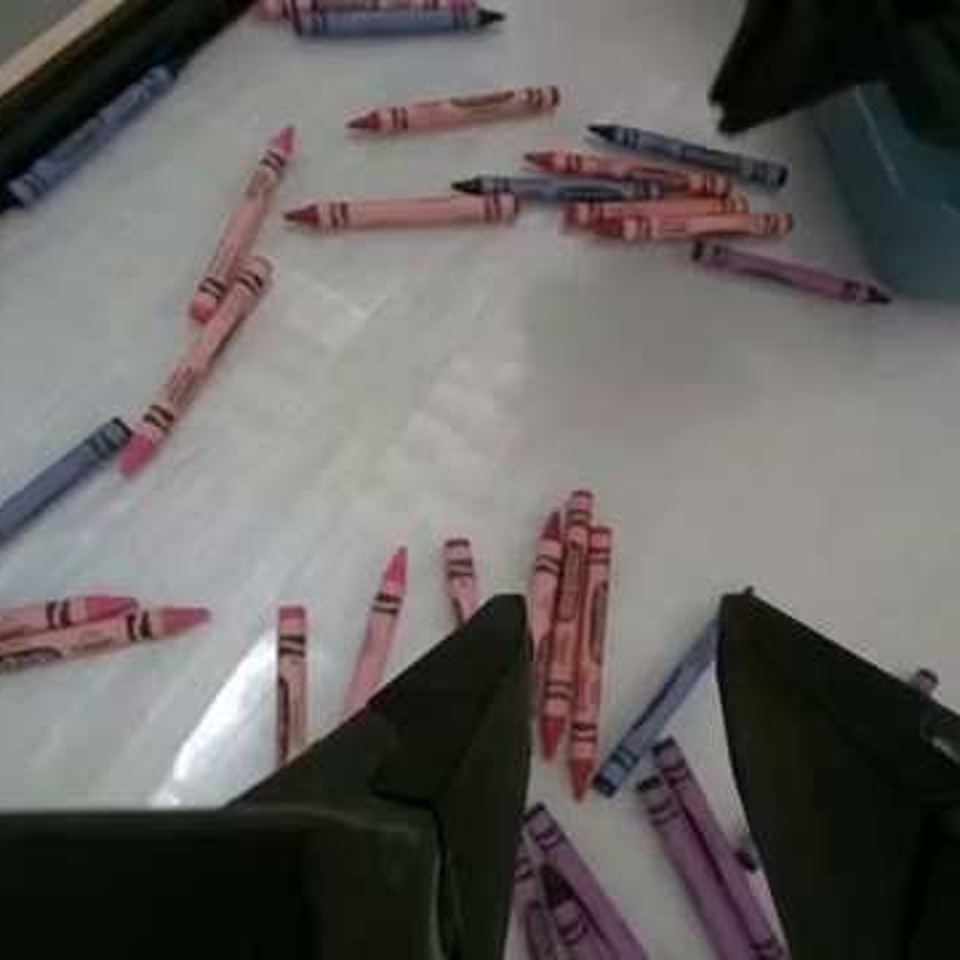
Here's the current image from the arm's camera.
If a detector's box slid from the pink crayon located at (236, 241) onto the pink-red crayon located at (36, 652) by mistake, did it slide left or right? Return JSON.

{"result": "left"}

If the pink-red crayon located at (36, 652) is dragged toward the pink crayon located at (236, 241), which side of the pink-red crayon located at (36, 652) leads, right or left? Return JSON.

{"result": "right"}

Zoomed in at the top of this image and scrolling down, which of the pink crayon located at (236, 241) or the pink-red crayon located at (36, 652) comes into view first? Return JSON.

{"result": "the pink crayon"}

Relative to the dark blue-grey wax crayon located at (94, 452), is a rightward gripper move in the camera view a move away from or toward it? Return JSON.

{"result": "away from"}

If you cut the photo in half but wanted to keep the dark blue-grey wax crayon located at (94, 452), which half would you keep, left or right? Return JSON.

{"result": "left"}

